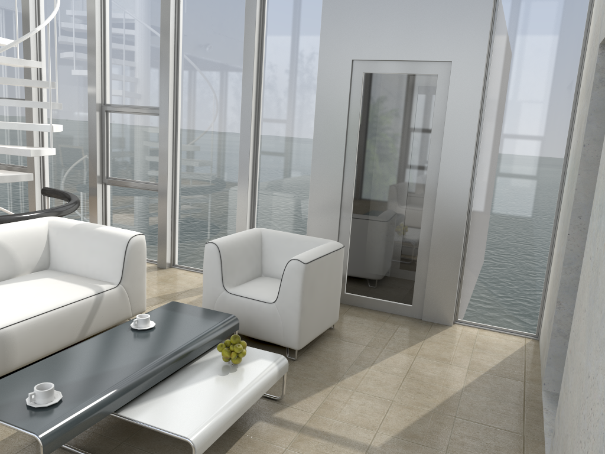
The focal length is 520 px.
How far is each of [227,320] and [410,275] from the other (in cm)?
190

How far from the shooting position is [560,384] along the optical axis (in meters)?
3.29

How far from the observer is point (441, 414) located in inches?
117

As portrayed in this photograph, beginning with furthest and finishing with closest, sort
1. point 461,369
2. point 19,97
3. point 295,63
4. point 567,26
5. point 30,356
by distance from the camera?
point 19,97, point 295,63, point 567,26, point 461,369, point 30,356

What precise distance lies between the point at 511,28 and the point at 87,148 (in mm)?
4344

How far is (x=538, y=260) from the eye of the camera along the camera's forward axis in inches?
161

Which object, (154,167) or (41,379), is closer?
(41,379)

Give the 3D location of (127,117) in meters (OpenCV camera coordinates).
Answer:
(-1.82, -1.13, 5.45)

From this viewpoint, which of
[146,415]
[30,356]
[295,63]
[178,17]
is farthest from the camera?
[178,17]

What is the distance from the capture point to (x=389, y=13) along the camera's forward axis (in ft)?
13.6

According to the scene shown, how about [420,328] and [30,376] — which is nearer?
[30,376]

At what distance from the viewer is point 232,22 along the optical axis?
4809 millimetres

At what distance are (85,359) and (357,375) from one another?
1670mm

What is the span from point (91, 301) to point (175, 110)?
2.40 metres

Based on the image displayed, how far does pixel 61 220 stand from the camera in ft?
13.1

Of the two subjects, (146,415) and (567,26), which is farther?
(567,26)

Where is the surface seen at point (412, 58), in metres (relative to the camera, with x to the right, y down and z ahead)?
(0.87, -1.32, 4.12)

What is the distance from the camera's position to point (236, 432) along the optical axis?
266 cm

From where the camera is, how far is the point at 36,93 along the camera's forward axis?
5.81 m

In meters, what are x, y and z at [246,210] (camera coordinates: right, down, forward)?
(-0.52, -0.15, 4.92)

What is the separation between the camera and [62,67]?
568 cm

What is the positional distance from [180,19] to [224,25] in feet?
1.62

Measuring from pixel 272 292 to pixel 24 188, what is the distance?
407 centimetres
